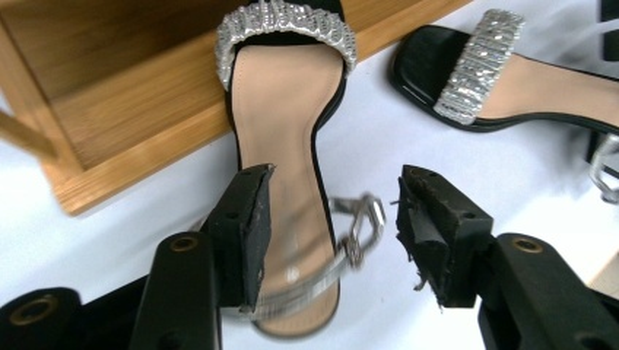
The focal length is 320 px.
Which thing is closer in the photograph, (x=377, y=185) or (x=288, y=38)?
(x=288, y=38)

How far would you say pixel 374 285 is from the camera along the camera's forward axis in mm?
219

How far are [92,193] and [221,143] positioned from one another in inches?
3.43

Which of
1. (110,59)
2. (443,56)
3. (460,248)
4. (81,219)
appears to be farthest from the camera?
(443,56)

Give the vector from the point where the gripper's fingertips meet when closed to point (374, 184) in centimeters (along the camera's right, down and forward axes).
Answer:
(3.9, 0.0, 12.7)

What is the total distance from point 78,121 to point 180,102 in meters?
0.068

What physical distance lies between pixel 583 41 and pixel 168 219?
16.51 inches

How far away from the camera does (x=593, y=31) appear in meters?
0.324

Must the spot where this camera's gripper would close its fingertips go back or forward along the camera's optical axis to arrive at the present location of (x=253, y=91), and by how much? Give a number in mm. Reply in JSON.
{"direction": "forward", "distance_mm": 95}

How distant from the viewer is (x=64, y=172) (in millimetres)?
201

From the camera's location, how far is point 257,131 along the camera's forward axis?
0.201 metres

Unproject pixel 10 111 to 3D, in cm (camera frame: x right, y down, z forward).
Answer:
(-19.7, -4.2, 20.8)

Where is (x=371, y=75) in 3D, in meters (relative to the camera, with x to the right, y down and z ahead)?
(0.052, -0.085, 0.268)

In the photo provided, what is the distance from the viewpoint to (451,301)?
7.8cm

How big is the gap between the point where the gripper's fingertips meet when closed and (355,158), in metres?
0.135

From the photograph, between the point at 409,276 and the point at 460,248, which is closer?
the point at 460,248

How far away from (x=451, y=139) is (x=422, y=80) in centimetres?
5.4

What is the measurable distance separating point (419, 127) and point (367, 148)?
0.051 metres

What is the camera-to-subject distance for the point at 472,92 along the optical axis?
0.765ft

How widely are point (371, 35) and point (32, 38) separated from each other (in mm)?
258

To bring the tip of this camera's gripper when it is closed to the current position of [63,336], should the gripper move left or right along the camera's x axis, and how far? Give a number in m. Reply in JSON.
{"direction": "left", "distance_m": 0.050}

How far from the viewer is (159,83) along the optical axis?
0.764 feet

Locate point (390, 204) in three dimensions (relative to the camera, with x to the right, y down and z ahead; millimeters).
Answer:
(60, 22, 237)

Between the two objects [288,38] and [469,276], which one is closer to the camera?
[469,276]

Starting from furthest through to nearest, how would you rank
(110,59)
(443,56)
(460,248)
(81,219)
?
1. (443,56)
2. (110,59)
3. (81,219)
4. (460,248)

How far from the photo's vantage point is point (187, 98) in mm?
233

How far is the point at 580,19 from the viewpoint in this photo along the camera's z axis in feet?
1.072
